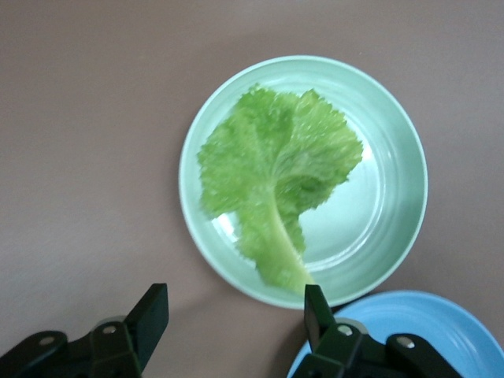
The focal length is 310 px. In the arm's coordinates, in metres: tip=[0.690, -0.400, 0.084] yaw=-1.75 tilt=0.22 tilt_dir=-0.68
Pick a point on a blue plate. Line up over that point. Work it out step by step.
Blue plate: pixel (459, 336)
Going straight down, the gripper lands at: (231, 285)
Offset right in the image ≈ 0.192 m
Offset up in the image ≈ -0.054 m
Image right, in the arm's axes = (cos(yaw), sin(yaw)) = (cos(-1.75), sin(-1.75)) = (-0.178, -0.984)
Image up, in the arm's axes = (-sin(yaw), cos(yaw)) = (0.984, -0.178)
Move = offset right × image right + offset up × image up = 0.192 × (-0.178, -0.984) + (-0.054) × (0.984, -0.178) = (-0.087, -0.179) m
Target = tip + move = (0.690, -0.400) + (-0.087, -0.179) = (0.603, -0.579) m
Length of the move = √((-0.087)² + (-0.179)²) = 0.199 m
Lined up before moving (within 0.02 m)? 0.199 ≥ 0.02, so no
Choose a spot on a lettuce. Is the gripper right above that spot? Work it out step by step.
Lettuce: pixel (273, 161)
Going straight down, the gripper lands at: (231, 285)
Offset right in the image ≈ 0.035 m
Offset up in the image ≈ 0.094 m
Image right, in the arm's axes = (cos(yaw), sin(yaw)) = (cos(-1.75), sin(-1.75)) = (-0.178, -0.984)
Image up, in the arm's axes = (-sin(yaw), cos(yaw)) = (0.984, -0.178)
Move = offset right × image right + offset up × image up = 0.035 × (-0.178, -0.984) + 0.094 × (0.984, -0.178) = (0.086, -0.051) m
Target = tip + move = (0.690, -0.400) + (0.086, -0.051) = (0.776, -0.451) m
Length of the move = √(0.086² + (-0.051)²) = 0.100 m
Lined up (within 0.02 m)? 0.100 ≥ 0.02, so no
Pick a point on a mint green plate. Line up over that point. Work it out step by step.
Mint green plate: pixel (361, 234)
Going straight down, the gripper lands at: (231, 285)
Offset right in the image ≈ 0.112 m
Offset up in the image ≈ 0.034 m
Image right, in the arm's axes = (cos(yaw), sin(yaw)) = (cos(-1.75), sin(-1.75)) = (-0.178, -0.984)
Image up, in the arm's axes = (-sin(yaw), cos(yaw)) = (0.984, -0.178)
Move = offset right × image right + offset up × image up = 0.112 × (-0.178, -0.984) + 0.034 × (0.984, -0.178) = (0.014, -0.116) m
Target = tip + move = (0.690, -0.400) + (0.014, -0.116) = (0.704, -0.516) m
Length of the move = √(0.014² + (-0.116)²) = 0.117 m
Lined up before moving (within 0.02 m)? 0.117 ≥ 0.02, so no
